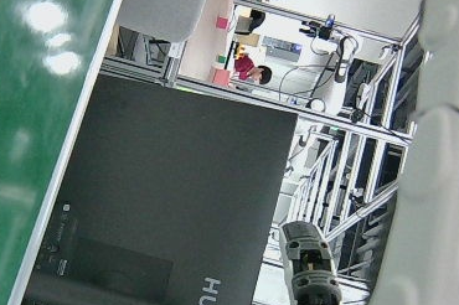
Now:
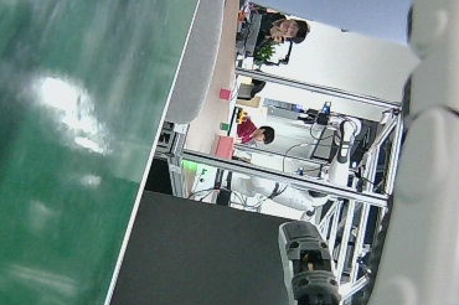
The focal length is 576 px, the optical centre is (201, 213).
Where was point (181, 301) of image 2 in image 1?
[167, 190]
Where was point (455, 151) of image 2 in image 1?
moved
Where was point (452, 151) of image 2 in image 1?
moved
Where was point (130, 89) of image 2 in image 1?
out of view
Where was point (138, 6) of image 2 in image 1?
out of view
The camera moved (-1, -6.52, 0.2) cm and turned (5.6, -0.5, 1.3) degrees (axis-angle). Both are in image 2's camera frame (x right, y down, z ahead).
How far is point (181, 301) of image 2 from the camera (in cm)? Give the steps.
Same point in image 1: (167, 190)
Lens distortion: small
Corrected for the turn = (167, 190) rotated by (-5.6, 0.5, -1.3) degrees = (172, 247)
Shift in y = 247 - 301 = -54 px
Pixels from centre = 247 - 213 = 34 px
Depth = (focal length * move down - pixels from centre * move ahead) / shift = (576 * (-6.52) - 34 * 0.2) / (-54) = (-3755.52 - 6.8) / (-54) = -3762.32 / (-54) = 69.7 cm
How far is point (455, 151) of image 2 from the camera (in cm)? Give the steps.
Same point in image 1: it moved, so can't triangulate
Depth ~ 7.6 cm
